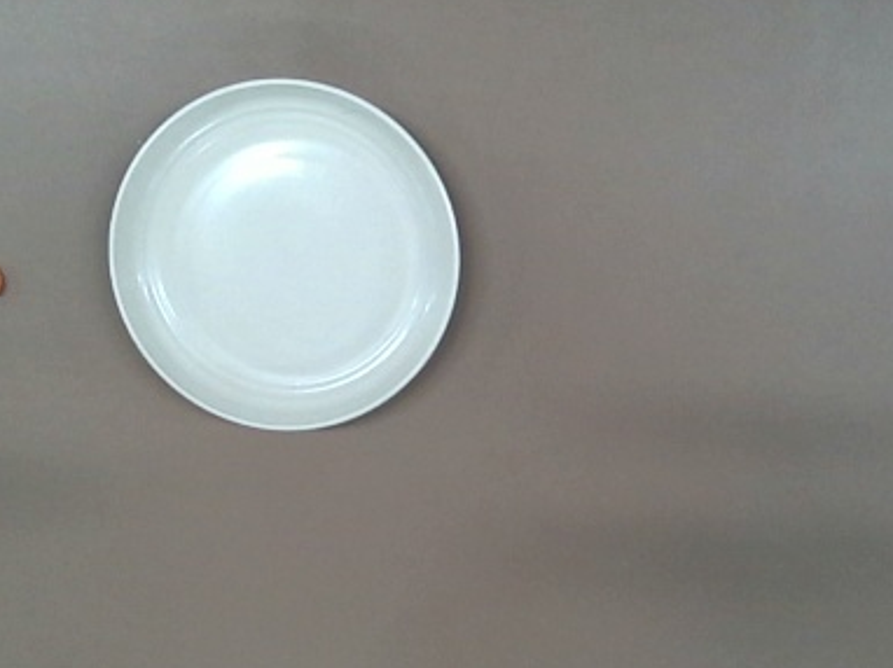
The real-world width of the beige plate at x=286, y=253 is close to 20.1 cm.
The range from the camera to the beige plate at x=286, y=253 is 53.2 cm.
